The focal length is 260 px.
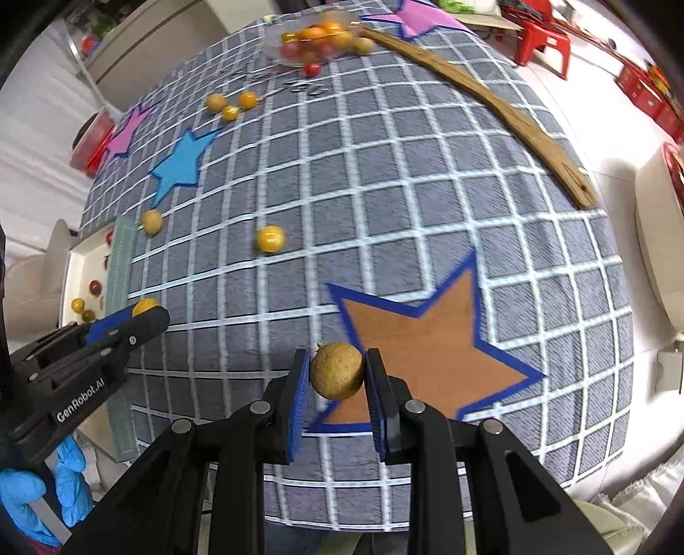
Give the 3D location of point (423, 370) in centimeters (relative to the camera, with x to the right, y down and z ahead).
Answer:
(5.6, 5.0, 15.4)

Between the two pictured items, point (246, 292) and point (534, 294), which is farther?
point (246, 292)

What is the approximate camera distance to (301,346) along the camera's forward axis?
6.95 inches

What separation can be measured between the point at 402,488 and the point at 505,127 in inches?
11.93

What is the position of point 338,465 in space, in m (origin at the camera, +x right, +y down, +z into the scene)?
(0.002, 0.119, 0.153)

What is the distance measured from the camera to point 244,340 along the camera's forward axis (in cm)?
18.7

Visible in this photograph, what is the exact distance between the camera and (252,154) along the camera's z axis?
8.72 inches

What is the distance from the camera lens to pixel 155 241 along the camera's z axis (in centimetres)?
23.6

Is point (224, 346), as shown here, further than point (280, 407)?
Yes

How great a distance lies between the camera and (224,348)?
19.0 centimetres

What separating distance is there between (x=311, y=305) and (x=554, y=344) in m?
0.18

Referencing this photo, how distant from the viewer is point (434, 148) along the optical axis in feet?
0.59

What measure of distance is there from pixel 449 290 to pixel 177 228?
25.4cm

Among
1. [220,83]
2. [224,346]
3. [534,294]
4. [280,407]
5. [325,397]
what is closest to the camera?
[280,407]

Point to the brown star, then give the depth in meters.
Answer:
(432,342), 0.156 meters

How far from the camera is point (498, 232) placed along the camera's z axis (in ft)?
0.52

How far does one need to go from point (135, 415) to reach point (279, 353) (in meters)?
0.21

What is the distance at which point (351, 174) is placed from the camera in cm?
19.2

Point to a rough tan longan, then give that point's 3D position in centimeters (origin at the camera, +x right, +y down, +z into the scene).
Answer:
[338,370], at (0.1, 3.3, 10.5)

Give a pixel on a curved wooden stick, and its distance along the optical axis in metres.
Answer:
(492, 103), 0.165 metres
